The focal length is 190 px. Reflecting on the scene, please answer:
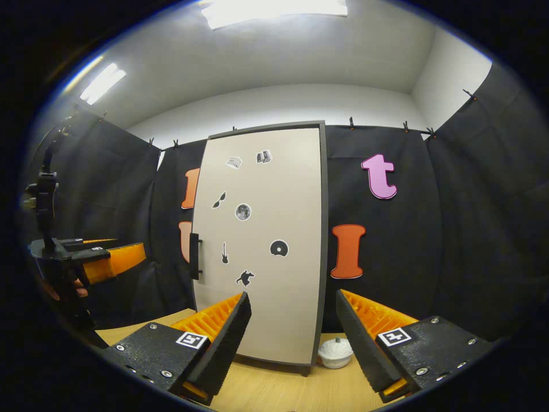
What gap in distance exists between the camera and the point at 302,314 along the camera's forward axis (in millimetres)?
346

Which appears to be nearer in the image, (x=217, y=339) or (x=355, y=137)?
(x=217, y=339)

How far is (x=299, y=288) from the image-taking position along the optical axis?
36.5 cm

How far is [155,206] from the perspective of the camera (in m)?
0.859

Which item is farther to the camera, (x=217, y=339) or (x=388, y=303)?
(x=388, y=303)

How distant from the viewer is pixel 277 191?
0.427m

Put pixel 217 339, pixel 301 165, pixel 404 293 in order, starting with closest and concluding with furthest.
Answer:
pixel 217 339 → pixel 301 165 → pixel 404 293

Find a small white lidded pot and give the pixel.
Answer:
[335, 352]

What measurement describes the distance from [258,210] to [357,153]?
0.762m

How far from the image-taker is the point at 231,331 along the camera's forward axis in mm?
88

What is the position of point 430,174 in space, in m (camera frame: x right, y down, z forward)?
(0.850, -0.208, 0.714)

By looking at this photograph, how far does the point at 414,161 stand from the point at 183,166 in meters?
1.362

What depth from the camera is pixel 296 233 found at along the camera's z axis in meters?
0.395

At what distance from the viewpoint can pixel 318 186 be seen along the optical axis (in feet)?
1.317

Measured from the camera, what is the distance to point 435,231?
640mm

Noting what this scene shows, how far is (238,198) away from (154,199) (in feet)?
2.369

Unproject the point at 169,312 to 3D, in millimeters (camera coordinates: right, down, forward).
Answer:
(-622, 677, 744)

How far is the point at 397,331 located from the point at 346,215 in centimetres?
85.1
